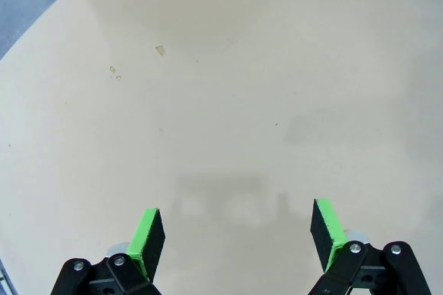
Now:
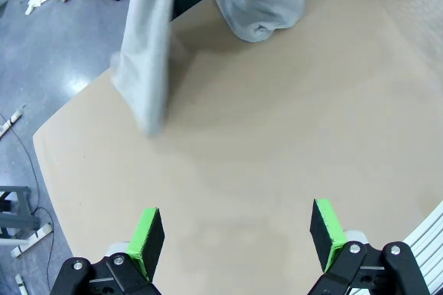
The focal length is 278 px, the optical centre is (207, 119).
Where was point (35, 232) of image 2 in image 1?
hidden
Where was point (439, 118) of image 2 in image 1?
out of view
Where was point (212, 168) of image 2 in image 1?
[195, 165]
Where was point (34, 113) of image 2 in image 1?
hidden
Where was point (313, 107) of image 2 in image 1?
[364, 57]
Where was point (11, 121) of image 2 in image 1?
out of view
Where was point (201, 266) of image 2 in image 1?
out of view
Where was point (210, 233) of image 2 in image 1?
[196, 273]
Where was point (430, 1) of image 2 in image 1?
out of view
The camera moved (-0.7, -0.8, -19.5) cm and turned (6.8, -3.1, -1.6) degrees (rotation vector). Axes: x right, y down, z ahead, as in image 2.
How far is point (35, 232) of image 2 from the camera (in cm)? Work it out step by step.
In image 1: hidden, so can't triangulate
Depth by eye ≈ 143.9 cm
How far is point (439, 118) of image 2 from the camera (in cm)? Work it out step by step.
In image 1: out of view, so can't triangulate
Depth by eye ≈ 35.2 cm
